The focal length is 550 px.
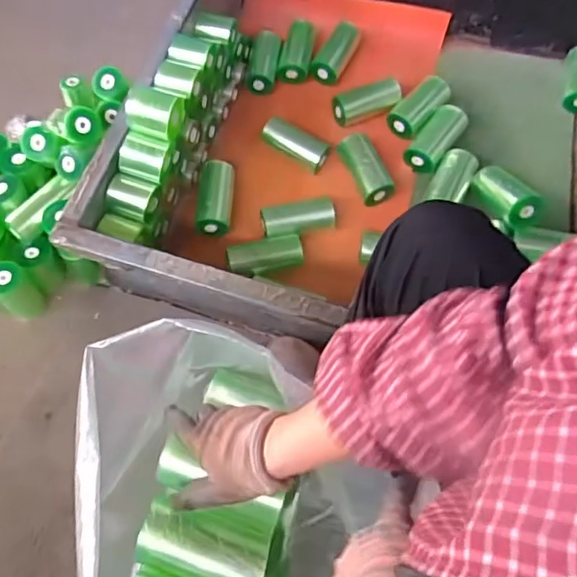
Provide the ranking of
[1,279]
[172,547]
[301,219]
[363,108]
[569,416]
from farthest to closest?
[363,108]
[301,219]
[1,279]
[172,547]
[569,416]

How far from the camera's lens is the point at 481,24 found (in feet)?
3.622

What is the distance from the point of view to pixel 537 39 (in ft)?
3.629

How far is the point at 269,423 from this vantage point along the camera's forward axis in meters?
0.486

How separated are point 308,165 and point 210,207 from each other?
0.211m

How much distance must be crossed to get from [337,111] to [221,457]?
2.492ft

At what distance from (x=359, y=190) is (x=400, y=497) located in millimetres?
652

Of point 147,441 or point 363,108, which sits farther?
point 363,108

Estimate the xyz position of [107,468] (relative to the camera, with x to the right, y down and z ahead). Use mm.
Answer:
(-193, 189, 575)

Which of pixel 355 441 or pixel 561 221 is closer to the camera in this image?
pixel 355 441

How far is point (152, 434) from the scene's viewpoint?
61.3cm

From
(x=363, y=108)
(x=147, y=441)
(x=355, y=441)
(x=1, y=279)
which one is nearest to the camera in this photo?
(x=355, y=441)

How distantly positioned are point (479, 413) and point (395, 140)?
0.798 m

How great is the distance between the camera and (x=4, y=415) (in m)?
0.779

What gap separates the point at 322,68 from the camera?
42.08 inches

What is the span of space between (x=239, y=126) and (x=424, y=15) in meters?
0.444

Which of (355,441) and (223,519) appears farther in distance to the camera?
(223,519)

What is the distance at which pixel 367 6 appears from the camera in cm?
109.2

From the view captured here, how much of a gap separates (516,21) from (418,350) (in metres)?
0.966

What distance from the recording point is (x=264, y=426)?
48.4 cm

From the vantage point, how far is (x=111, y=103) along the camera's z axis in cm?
84.0

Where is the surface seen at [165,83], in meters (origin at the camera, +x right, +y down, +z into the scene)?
(-0.199, -0.331, 0.846)

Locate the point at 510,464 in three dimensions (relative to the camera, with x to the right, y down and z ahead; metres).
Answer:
(0.091, 0.072, 0.244)
